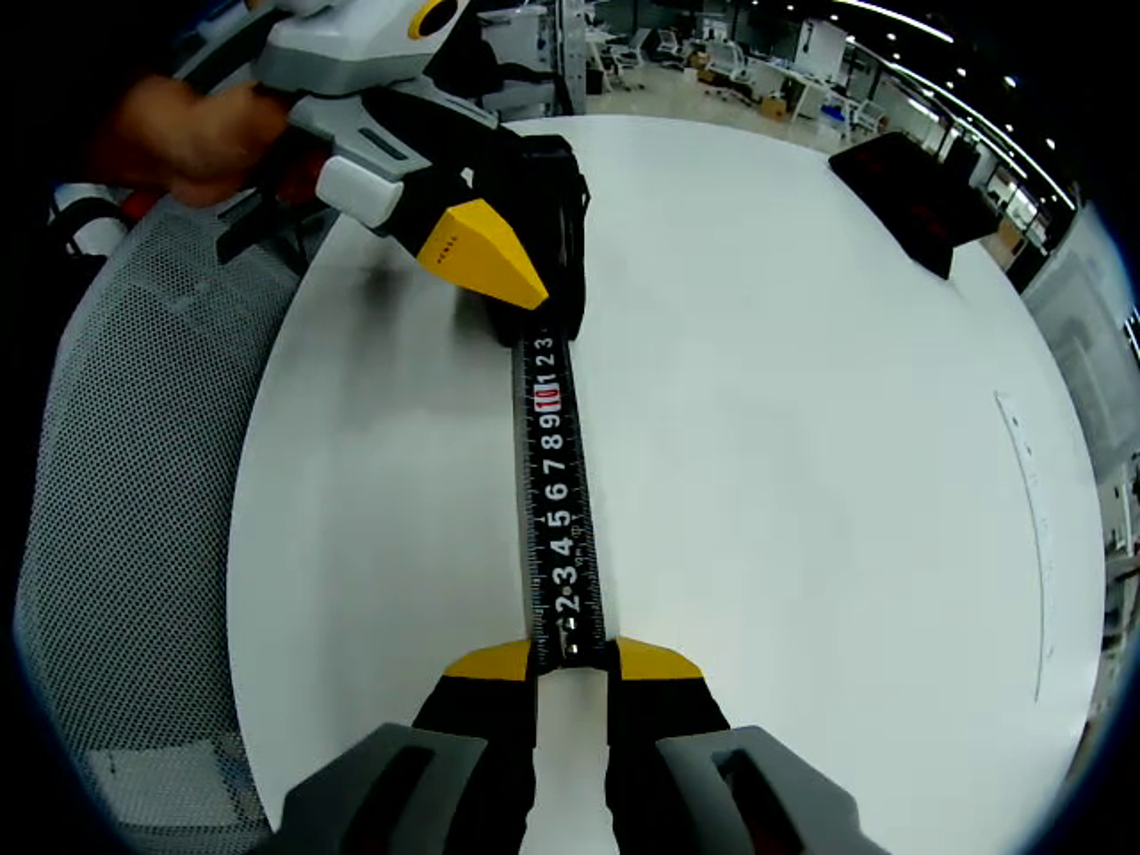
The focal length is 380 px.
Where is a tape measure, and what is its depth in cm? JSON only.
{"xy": [560, 560], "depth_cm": 11.6}
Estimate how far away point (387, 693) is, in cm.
11.6
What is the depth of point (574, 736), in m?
0.110
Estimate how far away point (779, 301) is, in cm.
18.4
